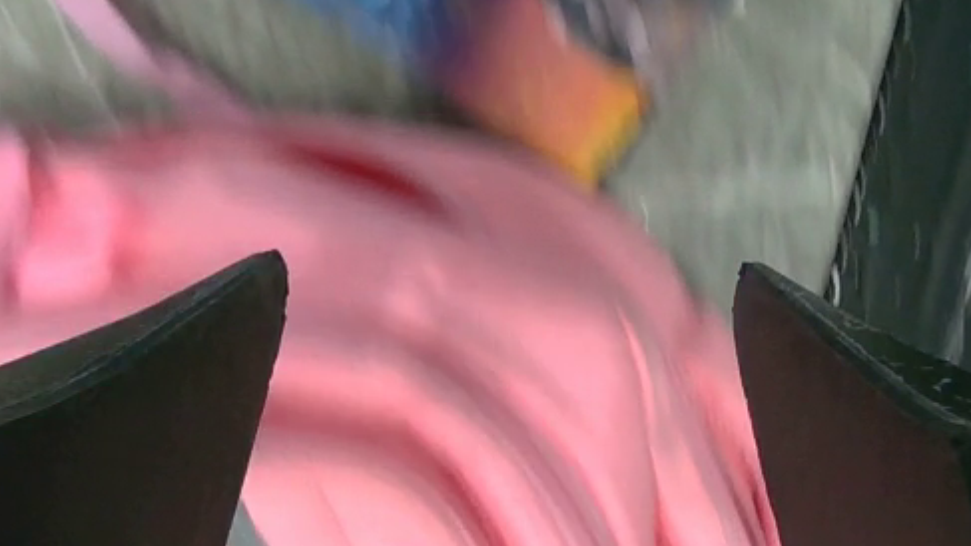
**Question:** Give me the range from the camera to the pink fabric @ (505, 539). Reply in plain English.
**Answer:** The depth is 7.8 inches.

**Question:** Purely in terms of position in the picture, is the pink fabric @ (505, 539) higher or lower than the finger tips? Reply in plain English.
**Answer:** The pink fabric @ (505, 539) is lower in the picture.

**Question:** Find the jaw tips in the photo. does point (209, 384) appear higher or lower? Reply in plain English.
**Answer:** In the photo, point (209, 384) appears lower than the jaw tips.

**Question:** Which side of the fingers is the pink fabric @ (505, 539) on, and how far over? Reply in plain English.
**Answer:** My estimate is 0.1 inches left.

